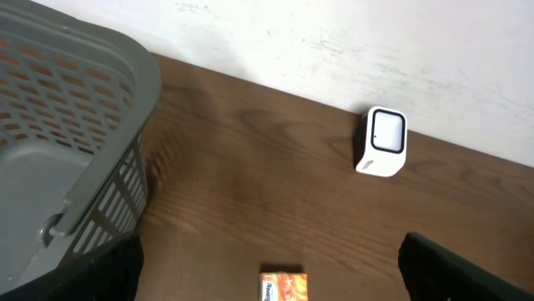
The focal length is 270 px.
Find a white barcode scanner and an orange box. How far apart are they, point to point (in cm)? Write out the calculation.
White barcode scanner: pixel (380, 135), depth: about 53.3 cm
Orange box: pixel (284, 287), depth: about 40.5 cm
Gap across the image: about 30.7 cm
Depth gap = 53.3 - 40.5 = 12.8 cm
Straight-line distance = sqrt(gap across the image^2 + depth gap^2) = sqrt(30.7^2 + 12.8^2) = 33.3 cm
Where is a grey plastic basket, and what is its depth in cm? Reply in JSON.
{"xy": [89, 175], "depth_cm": 21.2}
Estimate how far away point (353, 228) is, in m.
0.505
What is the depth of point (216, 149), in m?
0.528
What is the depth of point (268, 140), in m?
0.561
